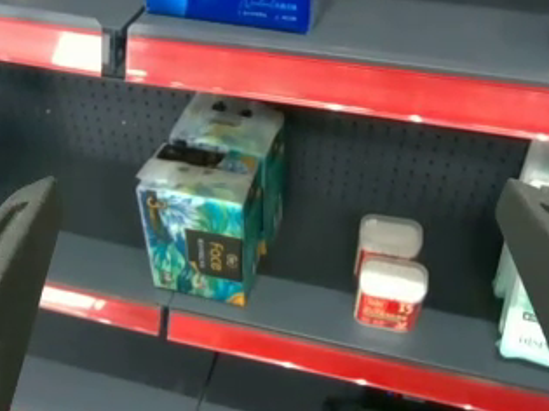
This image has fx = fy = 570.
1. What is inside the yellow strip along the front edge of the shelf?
The strip is red, not yellow.
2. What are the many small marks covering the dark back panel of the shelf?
Holes
3. What's the depth of the green box at [213, 197] in this frame? [cm] Digits only.
64.4
4. How far away from the viewer does point [325, 131] sit? [cm] Digits only.
84.4
5. Determine whether point [122, 0] is positioned farther from the camera than point [359, 270]. Reply YES or NO.
NO
6. Quick one: depth of point [204, 232]? [cm] Digits only.
67.6
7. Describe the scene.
A gripper's two dark jaws frame a grey store shelf with red front edging. On the shelf are two colourful teal boxes, one behind the other, and two small tubs with white lids and red labels. Part of a blue package shows on the shelf above, and some white and green packaging is at the right edge.
